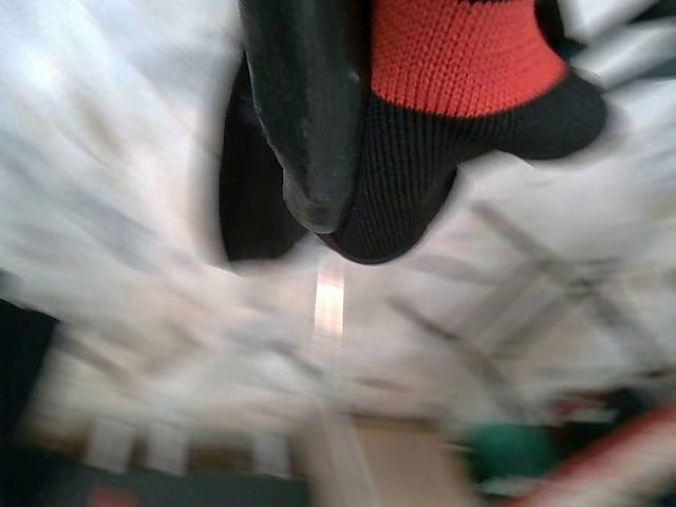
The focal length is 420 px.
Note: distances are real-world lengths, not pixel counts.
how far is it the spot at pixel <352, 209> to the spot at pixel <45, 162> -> 99.9 cm
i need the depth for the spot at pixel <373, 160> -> 6.7 cm
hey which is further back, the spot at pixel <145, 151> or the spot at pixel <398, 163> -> The spot at pixel <145, 151>
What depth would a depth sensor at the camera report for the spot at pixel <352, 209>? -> 8.0 cm
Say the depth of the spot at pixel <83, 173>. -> 88.2 cm
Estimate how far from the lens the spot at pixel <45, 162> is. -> 85.4 cm
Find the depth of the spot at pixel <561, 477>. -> 84.8 cm
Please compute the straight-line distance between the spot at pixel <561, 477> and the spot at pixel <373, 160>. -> 100.3 cm
